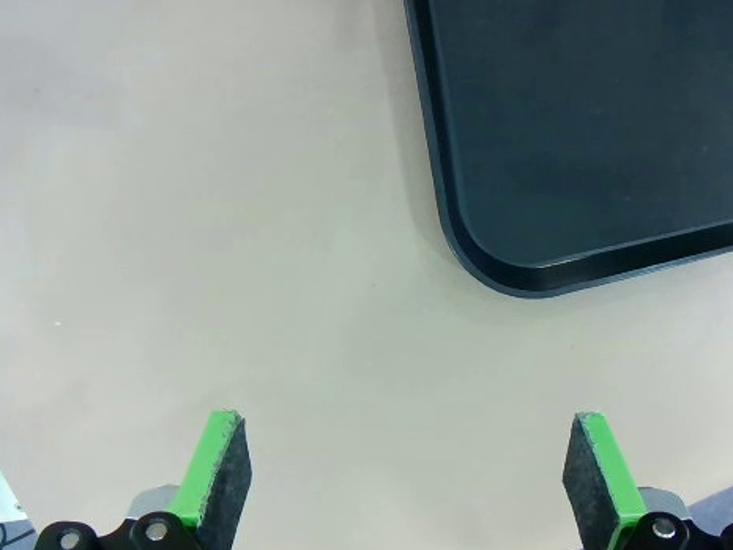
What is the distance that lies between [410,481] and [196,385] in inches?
5.88

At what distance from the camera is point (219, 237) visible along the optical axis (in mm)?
289

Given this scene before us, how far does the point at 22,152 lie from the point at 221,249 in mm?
125

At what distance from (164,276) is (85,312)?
0.177 ft

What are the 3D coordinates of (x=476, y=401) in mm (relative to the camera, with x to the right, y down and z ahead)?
(67, 77, 336)

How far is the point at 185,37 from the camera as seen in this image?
0.26 metres

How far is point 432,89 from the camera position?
270 millimetres

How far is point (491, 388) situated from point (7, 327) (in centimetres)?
29.6

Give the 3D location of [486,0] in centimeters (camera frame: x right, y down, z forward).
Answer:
(5.9, -14.0, 26.1)

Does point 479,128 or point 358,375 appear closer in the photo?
point 479,128

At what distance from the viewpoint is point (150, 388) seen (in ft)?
1.02

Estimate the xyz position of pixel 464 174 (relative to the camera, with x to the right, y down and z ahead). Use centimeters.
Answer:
(5.0, -5.3, 28.9)

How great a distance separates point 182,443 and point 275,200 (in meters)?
0.16

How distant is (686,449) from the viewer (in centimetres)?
37.6

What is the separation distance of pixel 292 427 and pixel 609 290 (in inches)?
8.22

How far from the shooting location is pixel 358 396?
1.070 ft

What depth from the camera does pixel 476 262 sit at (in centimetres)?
29.6

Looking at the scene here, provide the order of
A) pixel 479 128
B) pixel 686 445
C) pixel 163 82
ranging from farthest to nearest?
pixel 686 445
pixel 479 128
pixel 163 82

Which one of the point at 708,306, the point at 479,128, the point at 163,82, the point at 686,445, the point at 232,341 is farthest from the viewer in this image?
the point at 686,445

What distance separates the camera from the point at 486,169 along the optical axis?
0.948ft

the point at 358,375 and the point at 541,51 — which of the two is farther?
the point at 358,375

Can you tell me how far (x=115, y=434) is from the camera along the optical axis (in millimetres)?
318

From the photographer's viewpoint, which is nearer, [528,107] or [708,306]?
[528,107]
